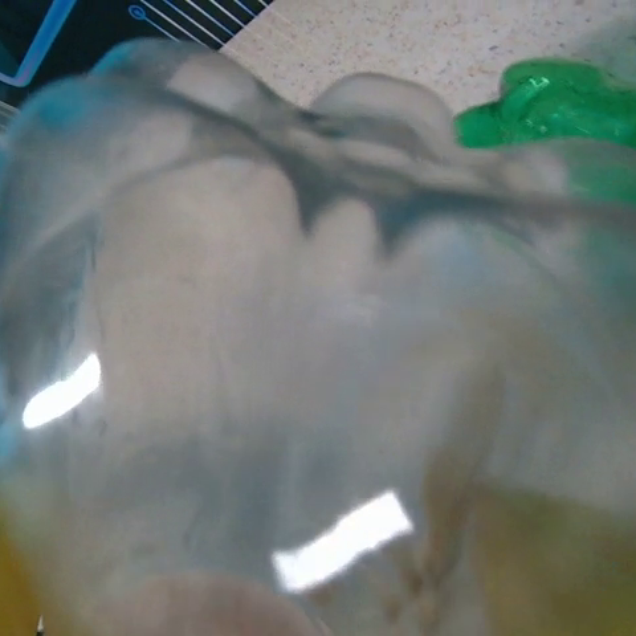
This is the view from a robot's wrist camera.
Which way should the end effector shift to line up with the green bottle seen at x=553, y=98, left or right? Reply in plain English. With the gripper as reference, the green bottle seen at x=553, y=98 sits to the right.
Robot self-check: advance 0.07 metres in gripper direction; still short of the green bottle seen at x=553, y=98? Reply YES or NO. YES
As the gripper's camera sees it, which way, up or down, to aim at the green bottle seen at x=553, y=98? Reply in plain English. In the wrist camera frame, the gripper points at the green bottle seen at x=553, y=98 by going up.
